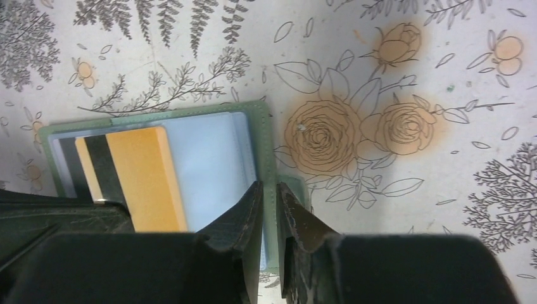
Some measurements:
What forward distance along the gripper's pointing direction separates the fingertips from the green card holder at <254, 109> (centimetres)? 3.4 centimetres from the fingertips.
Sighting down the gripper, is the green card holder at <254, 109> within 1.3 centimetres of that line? no
